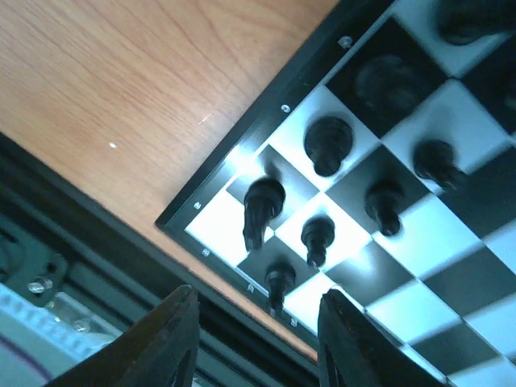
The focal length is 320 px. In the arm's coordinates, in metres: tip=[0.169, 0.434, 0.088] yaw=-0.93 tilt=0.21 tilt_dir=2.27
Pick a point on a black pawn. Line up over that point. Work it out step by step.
Black pawn: pixel (318, 234)
Spot straight below the gripper: (289, 213)
Gap right in the picture ≈ 0.014 m
Gap up in the picture ≈ -0.005 m
Picture right, in the arm's axes = (cos(yaw), sin(yaw)) = (cos(-0.93), sin(-0.93)) = (0.598, -0.802)
Picture up, in the arm's axes = (-sin(yaw), cos(yaw)) = (0.802, 0.598)
Move = gap right · picture right + gap up · picture up = 0.014 · (0.598, -0.802) + (-0.005) · (0.802, 0.598) = (0.004, -0.014) m
New position = tip + move = (0.169, 0.434) + (0.004, -0.014) = (0.173, 0.420) m
Distance to move = √(0.004² + (-0.014)²) = 0.015 m
Lined up already (within 0.02 m)? 0.015 < 0.02, so yes
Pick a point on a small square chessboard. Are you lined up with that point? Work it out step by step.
Small square chessboard: pixel (434, 282)
Spot straight below the gripper: (289, 213)
Gap right in the picture ≈ 0.068 m
Gap up in the picture ≈ -0.029 m
Picture right, in the arm's axes = (cos(yaw), sin(yaw)) = (cos(-0.93), sin(-0.93)) = (0.598, -0.802)
Picture up, in the arm's axes = (-sin(yaw), cos(yaw)) = (0.802, 0.598)
Move = gap right · picture right + gap up · picture up = 0.068 · (0.598, -0.802) + (-0.029) · (0.802, 0.598) = (0.017, -0.072) m
New position = tip + move = (0.169, 0.434) + (0.017, -0.072) = (0.186, 0.362) m
Distance to move = √(0.017² + (-0.072)²) = 0.074 m
Lined up (within 0.02 m)? 0.074 ≥ 0.02, so no
